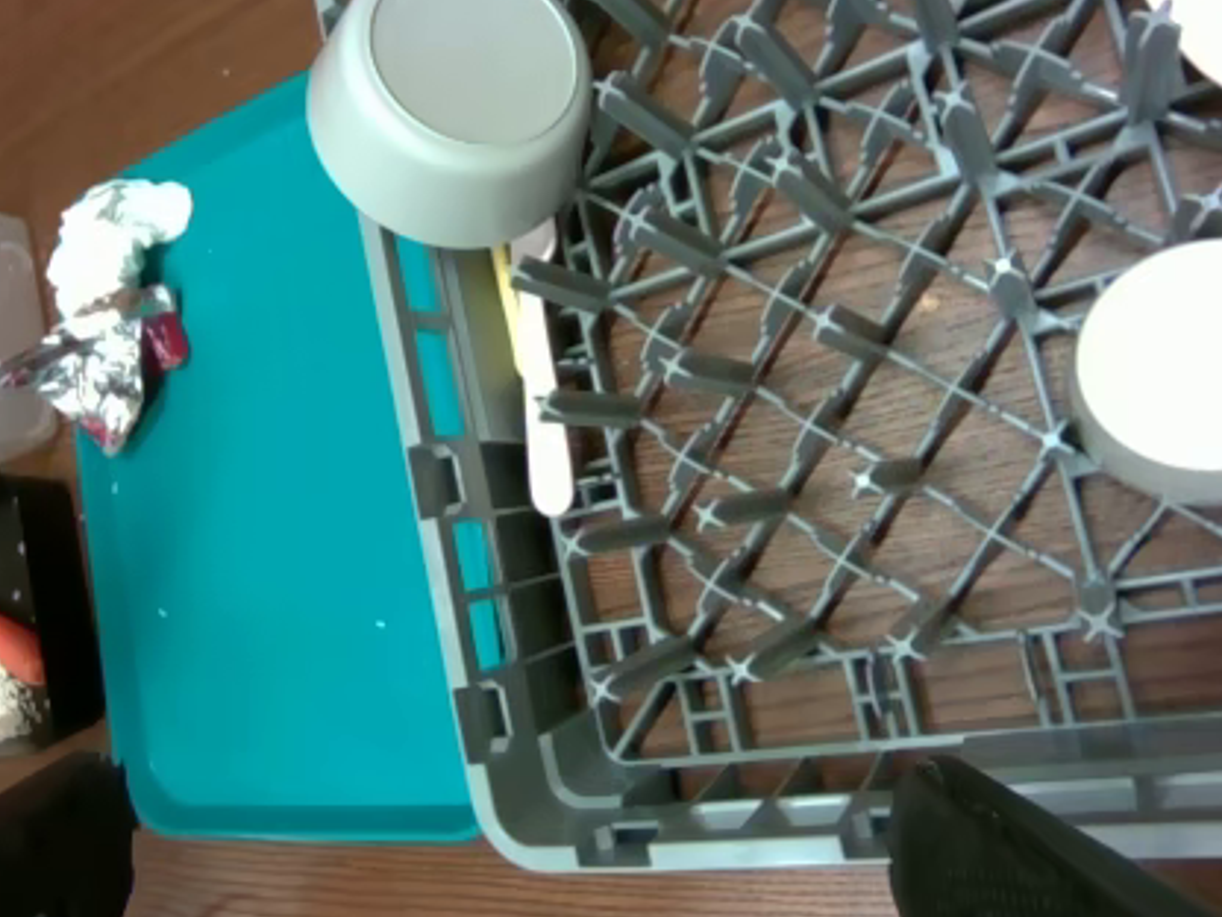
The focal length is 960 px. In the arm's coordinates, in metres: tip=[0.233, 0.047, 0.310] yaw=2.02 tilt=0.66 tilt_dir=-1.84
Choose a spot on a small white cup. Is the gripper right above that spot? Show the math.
Small white cup: at (1220, 371)
Spot straight below the gripper: (919, 538)
Offset right in the picture ≈ 0.082 m
Offset up in the picture ≈ 0.054 m
Picture right, in the arm's axes = (cos(yaw), sin(yaw)) = (cos(2.02), sin(2.02)) = (-0.434, 0.901)
Picture up, in the arm's axes = (-sin(yaw), cos(yaw)) = (-0.901, -0.434)
Move = offset right × picture right + offset up × picture up = 0.082 × (-0.434, 0.901) + 0.054 × (-0.901, -0.434) = (-0.084, 0.050) m
Target = tip + move = (0.233, 0.047) + (-0.084, 0.050) = (0.149, 0.097) m
Distance to move = √((-0.084)² + 0.050²) = 0.098 m
Lined up (within 0.02 m)? 0.098 ≥ 0.02, so no
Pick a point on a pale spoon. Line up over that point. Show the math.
Pale spoon: at (533, 404)
Spot straight below the gripper: (919, 538)
Offset right in the picture ≈ -0.151 m
Offset up in the picture ≈ 0.052 m
Picture right, in the arm's axes = (cos(yaw), sin(yaw)) = (cos(2.02), sin(2.02)) = (-0.434, 0.901)
Picture up, in the arm's axes = (-sin(yaw), cos(yaw)) = (-0.901, -0.434)
Move = offset right × picture right + offset up × picture up = -0.151 × (-0.434, 0.901) + 0.052 × (-0.901, -0.434) = (0.019, -0.159) m
Target = tip + move = (0.233, 0.047) + (0.019, -0.159) = (0.252, -0.112) m
Distance to move = √(0.019² + (-0.159)²) = 0.160 m
Lined up to begin with (within 0.02 m)? 0.160 ≥ 0.02, so no
